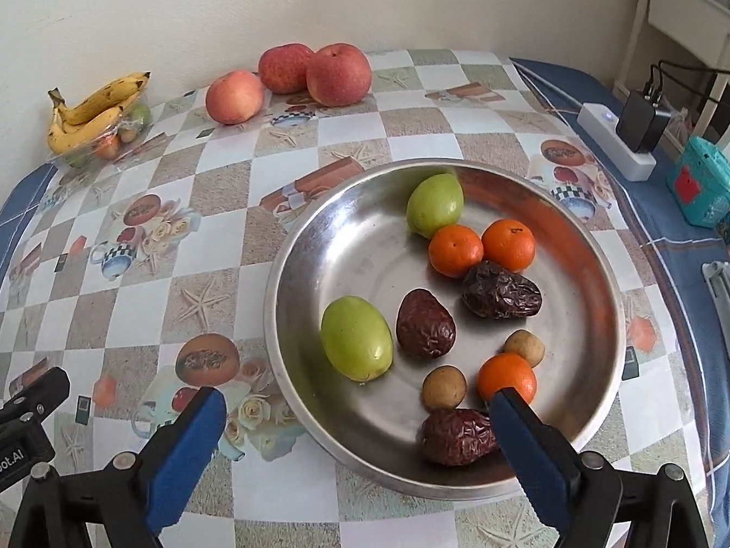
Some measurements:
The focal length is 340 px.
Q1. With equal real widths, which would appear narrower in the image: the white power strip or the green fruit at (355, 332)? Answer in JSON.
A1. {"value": "the white power strip"}

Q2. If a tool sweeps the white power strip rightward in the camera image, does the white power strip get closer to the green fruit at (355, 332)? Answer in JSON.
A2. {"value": "no"}

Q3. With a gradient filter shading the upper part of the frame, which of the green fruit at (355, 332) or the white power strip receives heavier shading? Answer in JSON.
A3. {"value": "the white power strip"}

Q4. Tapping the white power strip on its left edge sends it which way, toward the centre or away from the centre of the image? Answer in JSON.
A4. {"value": "away from the centre"}

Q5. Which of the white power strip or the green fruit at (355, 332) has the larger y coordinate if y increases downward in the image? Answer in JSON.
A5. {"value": "the green fruit"}

